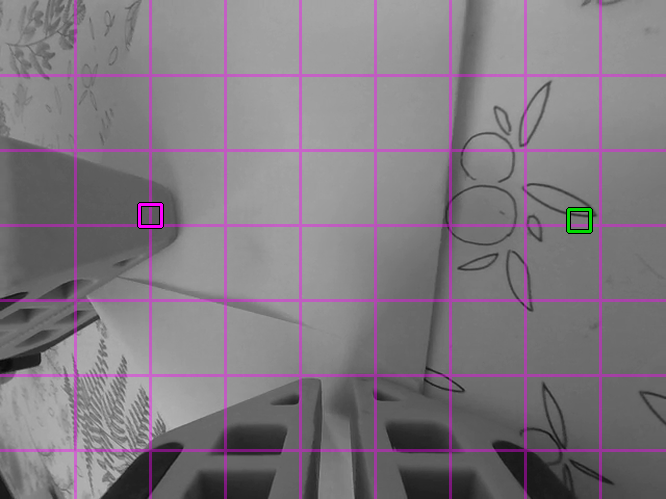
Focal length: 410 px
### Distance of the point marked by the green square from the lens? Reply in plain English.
The camera depth at the point marked by the green square is 2.5 inches.

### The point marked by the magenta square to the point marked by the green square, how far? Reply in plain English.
The 3D distance between the point marked by the magenta square and the point marked by the green square comes to 3.8 inches.

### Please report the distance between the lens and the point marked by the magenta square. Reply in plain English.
Looking through the camera, the point marked by the magenta square is about 4.3 inches away.

